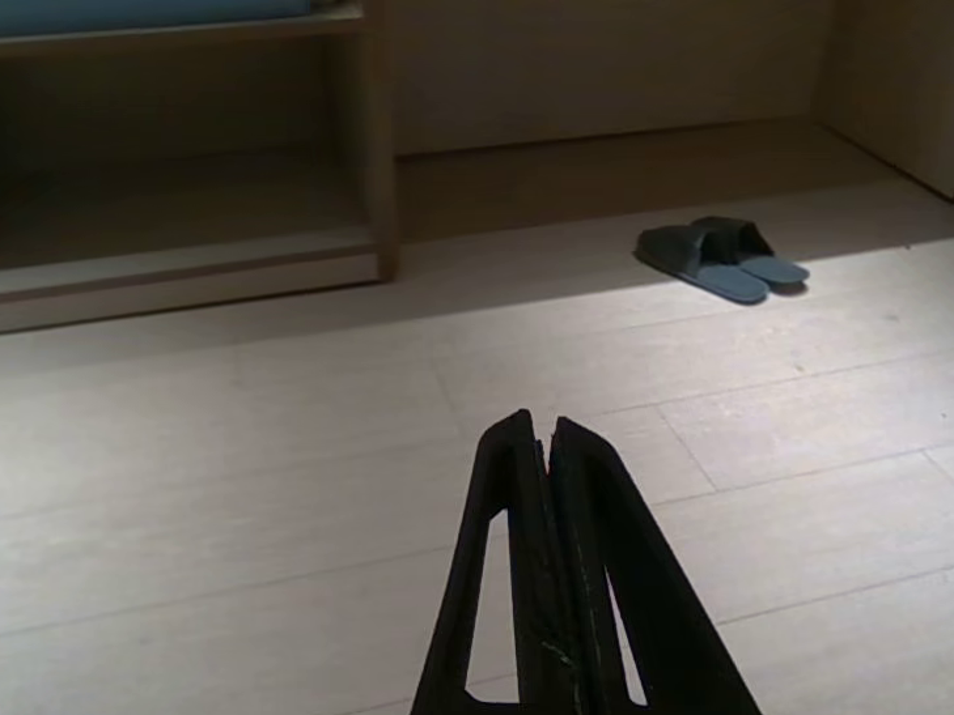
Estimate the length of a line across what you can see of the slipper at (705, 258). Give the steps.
Actual size ≈ 25.0 cm
Edges: (642, 233), (767, 284)
Apparent size = √((767 − 642)² + (284 − 233)²) = 135 px
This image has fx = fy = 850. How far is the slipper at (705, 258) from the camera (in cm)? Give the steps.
Depth = focal length × actual size / apparent size = 850 × 25.0 / 135 = 157.4 cm
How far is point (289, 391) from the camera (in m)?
1.248
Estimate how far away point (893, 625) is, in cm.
92.3
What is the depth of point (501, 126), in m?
1.907
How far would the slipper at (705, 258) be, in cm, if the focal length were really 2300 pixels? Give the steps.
Depth = focal length × actual size / apparent size = 2300 × 25.0 / 135 = 425.9 cm
